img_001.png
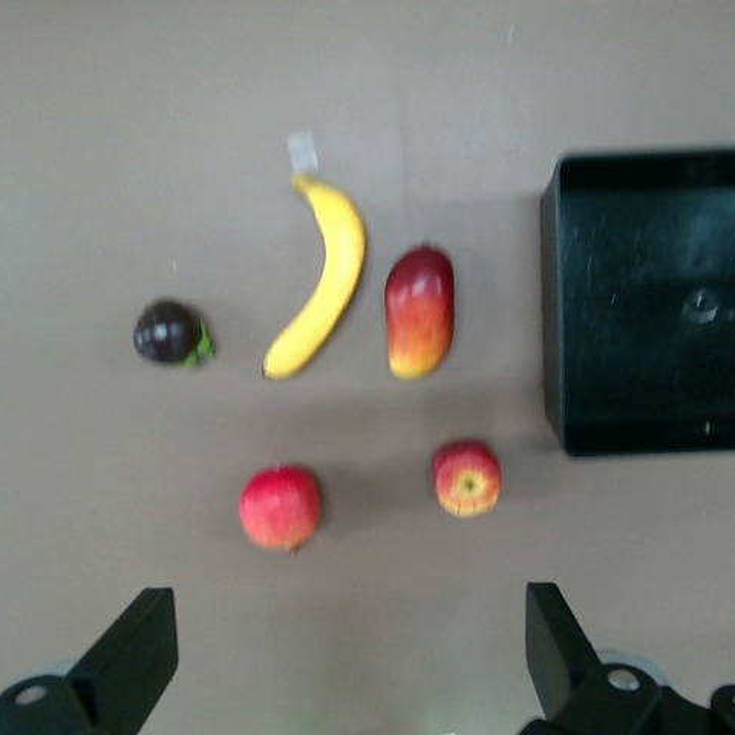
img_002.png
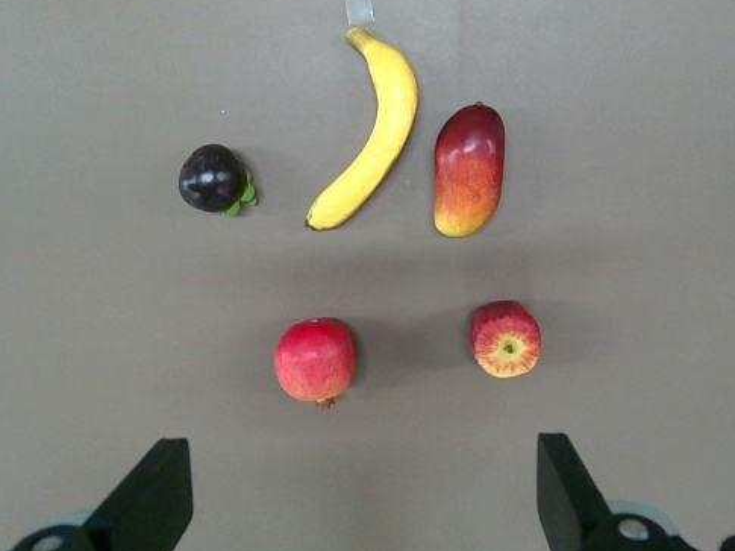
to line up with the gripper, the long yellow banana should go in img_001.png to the right.
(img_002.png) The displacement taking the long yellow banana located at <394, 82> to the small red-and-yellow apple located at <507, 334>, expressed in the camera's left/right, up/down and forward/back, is 101mm to the right, 227mm down and 5mm forward.
